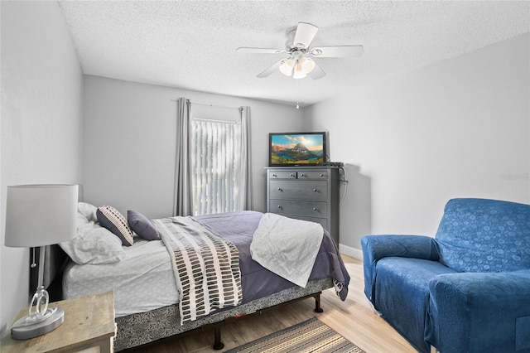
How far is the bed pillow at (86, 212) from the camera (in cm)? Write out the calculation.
Endpoints: (87, 203), (87, 220)
Real span ≈ 16.2 cm
Apparent span = 220 − 203 = 17 px
Focal length ≈ 250 px
Distance = focal length × real span / apparent span = 250 × 16.2 / 17 = 238.2 cm
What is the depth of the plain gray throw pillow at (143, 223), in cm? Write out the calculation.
Endpoints: (127, 210), (157, 240)
Real span ≈ 37.5 cm
Apparent span = √((157 − 127)² + (240 − 210)²) = 42 px
Distance = focal length × real span / apparent span = 250 × 37.5 / 42 = 223.2 cm
